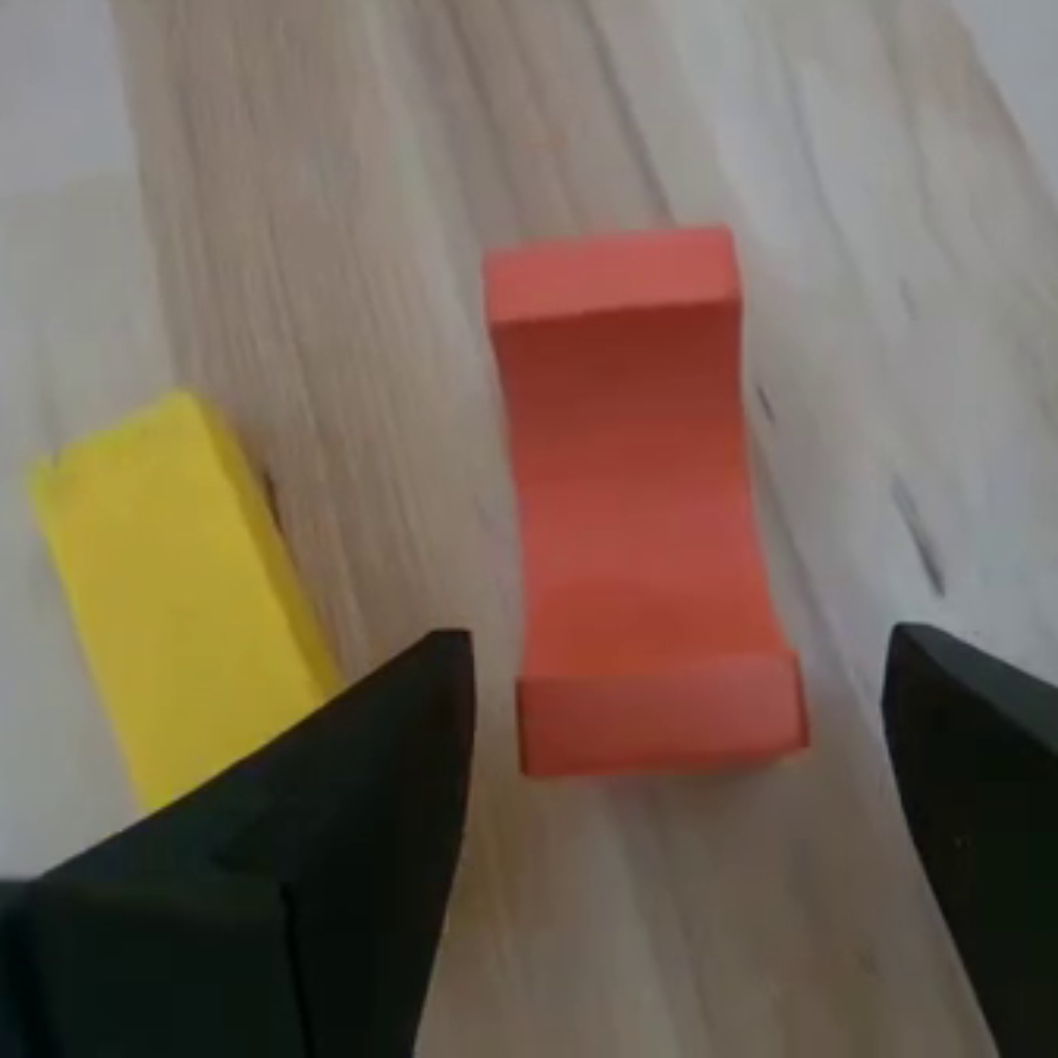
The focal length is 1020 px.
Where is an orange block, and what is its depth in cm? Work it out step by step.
Position in the image: (632, 494)
Endpoints: (627, 235), (666, 770)
Size in the image = √((666 − 627)² + (770 − 235)²) = 536 px
True size ≈ 6.3 cm
Distance = focal length × true size / size in the image = 1020 × 6.3 / 536 = 12.0 cm
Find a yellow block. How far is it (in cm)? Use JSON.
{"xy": [183, 585], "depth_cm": 12.5}
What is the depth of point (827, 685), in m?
0.130
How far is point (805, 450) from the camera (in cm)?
13.9
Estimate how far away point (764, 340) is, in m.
0.144
